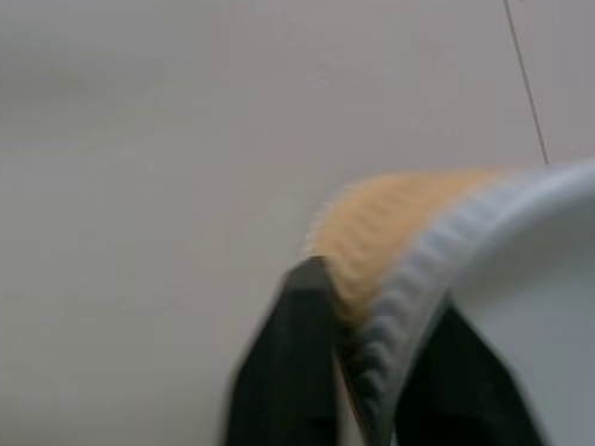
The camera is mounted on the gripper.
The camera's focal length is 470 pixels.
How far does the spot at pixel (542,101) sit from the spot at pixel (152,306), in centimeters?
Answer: Somewhere around 19.3 centimeters.
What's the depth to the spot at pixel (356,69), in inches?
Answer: The camera is 6.9 inches from the spot at pixel (356,69).
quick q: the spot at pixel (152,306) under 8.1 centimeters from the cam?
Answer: No.
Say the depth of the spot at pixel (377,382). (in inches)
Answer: Looks like 2.6 inches.
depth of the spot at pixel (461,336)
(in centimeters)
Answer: The camera is 6.5 centimeters from the spot at pixel (461,336).
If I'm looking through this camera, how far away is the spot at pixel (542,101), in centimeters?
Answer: Approximately 21.6 centimeters.
